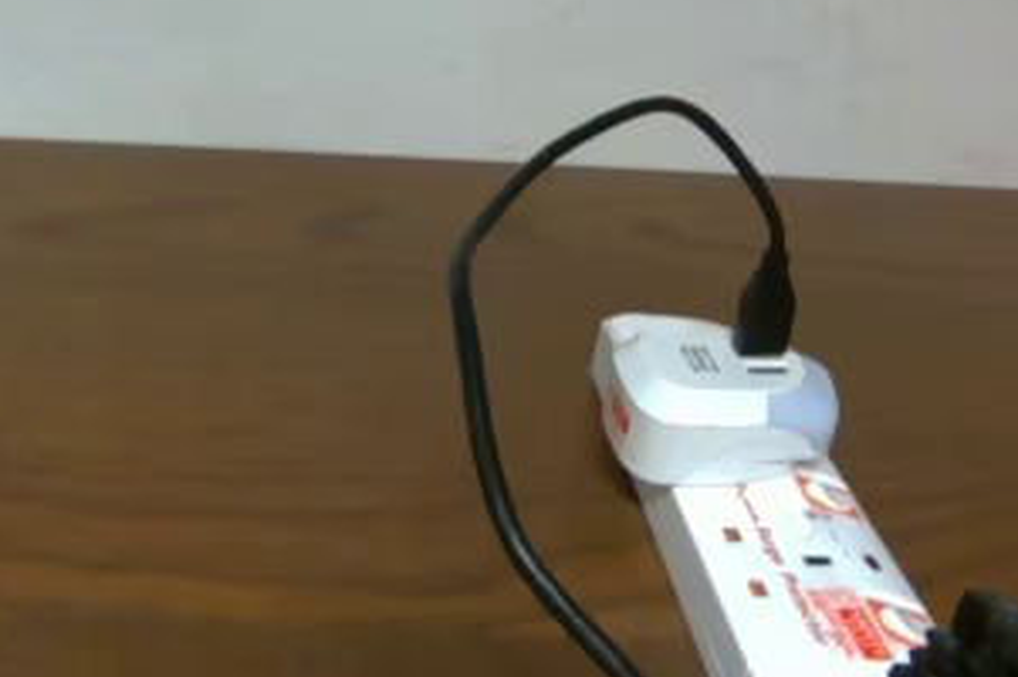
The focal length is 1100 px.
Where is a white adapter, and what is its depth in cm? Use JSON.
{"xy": [810, 617], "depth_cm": 30.6}
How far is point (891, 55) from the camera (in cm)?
61.2
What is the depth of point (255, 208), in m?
0.564
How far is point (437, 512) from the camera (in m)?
0.373
